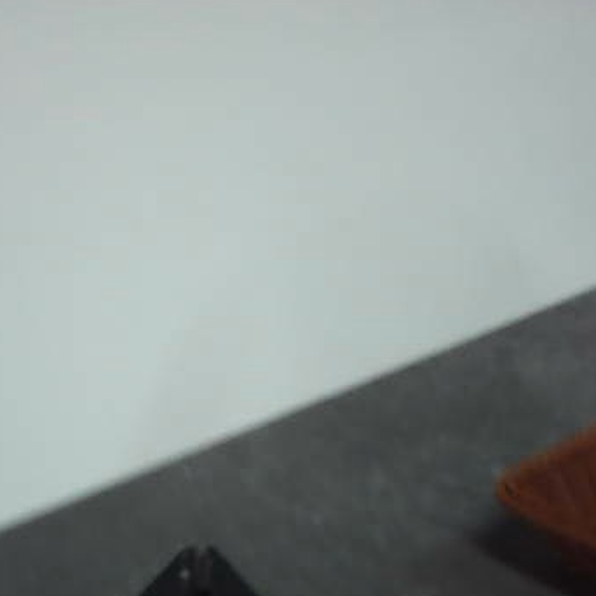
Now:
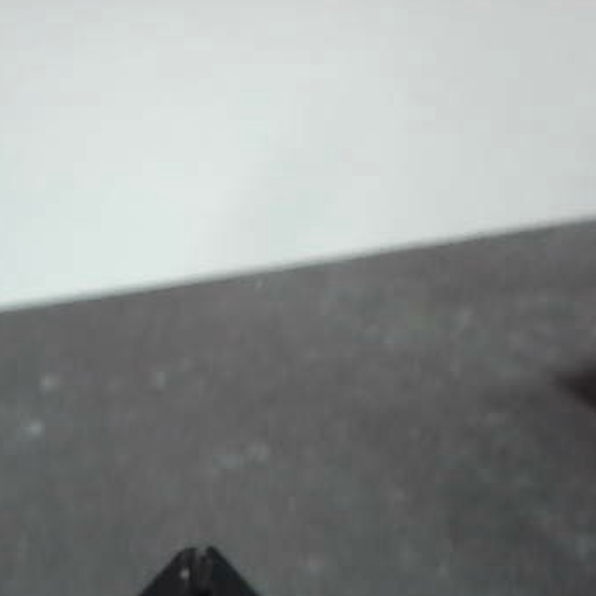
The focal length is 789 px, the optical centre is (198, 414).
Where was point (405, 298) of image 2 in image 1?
[322, 465]
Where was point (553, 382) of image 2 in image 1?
[468, 542]
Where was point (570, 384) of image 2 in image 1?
[483, 542]
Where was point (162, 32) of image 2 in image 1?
[54, 275]
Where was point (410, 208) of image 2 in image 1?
[309, 368]
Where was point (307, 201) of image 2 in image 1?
[215, 383]
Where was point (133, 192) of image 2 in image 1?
[54, 414]
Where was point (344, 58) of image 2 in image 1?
[220, 260]
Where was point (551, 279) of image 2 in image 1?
[447, 419]
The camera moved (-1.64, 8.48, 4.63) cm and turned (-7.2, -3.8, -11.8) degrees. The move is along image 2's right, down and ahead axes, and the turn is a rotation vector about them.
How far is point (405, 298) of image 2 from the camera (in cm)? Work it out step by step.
In image 1: (322, 465)
Lens distortion: small
Without the rotation = (322, 465) rotated by (7.2, 3.8, 11.8) degrees = (373, 396)
Disparity in y = 396 − 298 = 98 px
Pixels from centre = 396 − 414 = -18 px
Depth = (focal length × move down − pixels from centre × move ahead) / disparity = (789 × 8.48 − (-18) × 4.63) / 98 = (6690.72 − (-83.34)) / 98 = 6774.06 / 98 = 69.1 cm
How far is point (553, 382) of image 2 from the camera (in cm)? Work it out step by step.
In image 1: (468, 542)
Lens distortion: small
Without the rotation = (468, 542) rotated by (7.2, 3.8, 11.8) degrees = (500, 502)
Disparity in y = 502 − 382 = 120 px
Pixels from centre = 502 − 414 = 88 px
Depth = (focal length × move down − pixels from centre × move ahead) / disparity = (789 × 8.48 − 88 × 4.63) / 120 = (6690.72 − 407.44) / 120 = 6283.28 / 120 = 52.4 cm
